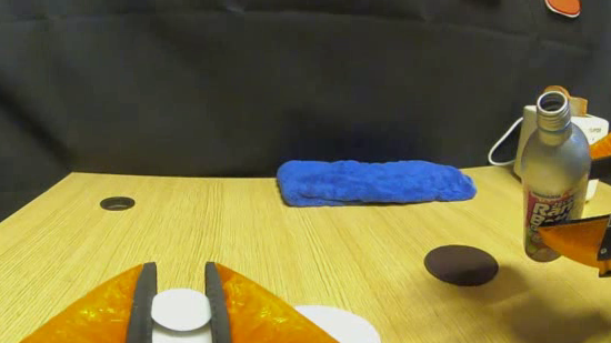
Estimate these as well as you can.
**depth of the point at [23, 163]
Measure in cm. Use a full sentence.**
The scene depth at the point at [23, 163] is 51.4 centimeters.

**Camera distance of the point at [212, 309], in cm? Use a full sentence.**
From the viewpoint of this photo, the point at [212, 309] is 11.1 centimeters away.

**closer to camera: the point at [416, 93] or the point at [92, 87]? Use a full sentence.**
In this photo, of the point at [416, 93] and the point at [92, 87], the one closer to the camera is the point at [92, 87].

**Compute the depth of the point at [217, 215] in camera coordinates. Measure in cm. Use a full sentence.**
The point at [217, 215] sits 51.9 centimeters from the camera.

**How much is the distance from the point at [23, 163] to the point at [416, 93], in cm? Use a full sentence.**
The point at [416, 93] lies at a distance from the point at [23, 163] of about 76.0 centimeters.

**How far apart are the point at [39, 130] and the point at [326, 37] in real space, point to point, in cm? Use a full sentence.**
In the real scene, the point at [39, 130] and the point at [326, 37] are separated by 55.3 centimeters, point to point.

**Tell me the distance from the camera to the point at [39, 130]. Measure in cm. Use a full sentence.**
The point at [39, 130] appears at a camera distance of 51.0 centimeters.

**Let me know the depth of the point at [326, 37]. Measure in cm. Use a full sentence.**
Seen from the camera, the point at [326, 37] lies at a depth of 55.5 centimeters.

